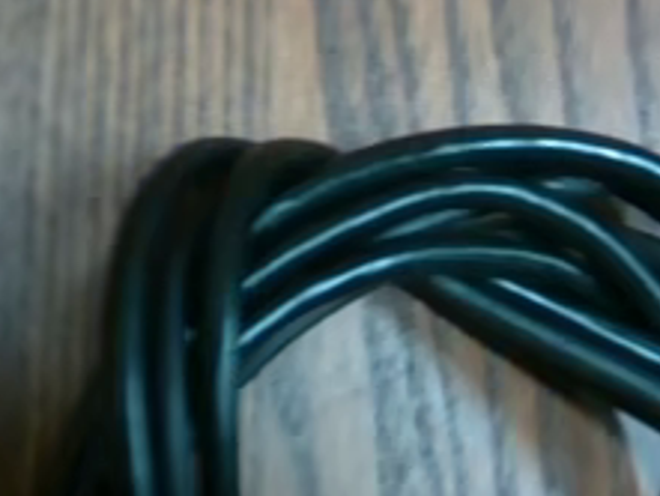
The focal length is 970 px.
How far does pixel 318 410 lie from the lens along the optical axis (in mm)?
131

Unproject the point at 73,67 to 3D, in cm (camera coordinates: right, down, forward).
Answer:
(-3.3, -2.4, 12.3)

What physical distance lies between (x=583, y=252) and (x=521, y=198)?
1.3 cm

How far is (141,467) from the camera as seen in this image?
0.314 feet

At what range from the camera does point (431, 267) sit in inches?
5.09

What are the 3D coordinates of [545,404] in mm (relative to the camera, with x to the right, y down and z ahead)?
(28, 22, 143)

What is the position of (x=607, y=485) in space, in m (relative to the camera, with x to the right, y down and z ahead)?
(0.037, 0.033, 0.146)

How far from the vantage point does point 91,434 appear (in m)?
0.12

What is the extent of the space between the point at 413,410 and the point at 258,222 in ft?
0.13

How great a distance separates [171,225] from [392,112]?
4.3 centimetres

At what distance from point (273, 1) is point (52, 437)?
0.07m

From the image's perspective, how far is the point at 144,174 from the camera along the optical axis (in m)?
0.12

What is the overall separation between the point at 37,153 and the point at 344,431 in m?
0.06

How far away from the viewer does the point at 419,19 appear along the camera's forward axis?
14.1cm

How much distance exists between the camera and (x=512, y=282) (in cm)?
13.6

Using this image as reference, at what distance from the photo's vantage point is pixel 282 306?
0.12 m

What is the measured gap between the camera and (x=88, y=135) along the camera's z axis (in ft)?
0.40

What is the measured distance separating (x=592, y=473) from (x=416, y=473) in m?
0.03
